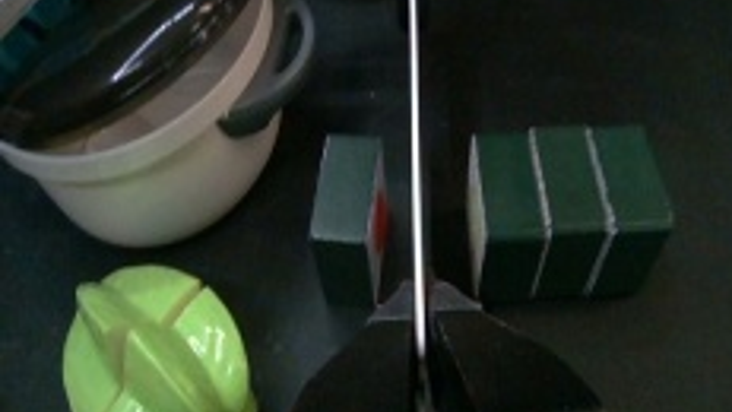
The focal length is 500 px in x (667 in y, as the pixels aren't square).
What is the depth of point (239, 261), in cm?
22.5
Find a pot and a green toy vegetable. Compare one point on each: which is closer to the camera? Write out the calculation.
Pot: pixel (169, 163), depth ~ 18.8 cm
Green toy vegetable: pixel (156, 369), depth ~ 15.7 cm
Depths: 15.7 < 18.8
Answer: green toy vegetable
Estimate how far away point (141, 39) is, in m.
0.163
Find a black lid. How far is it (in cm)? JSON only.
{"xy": [141, 4], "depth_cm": 17.0}
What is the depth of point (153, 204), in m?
0.195
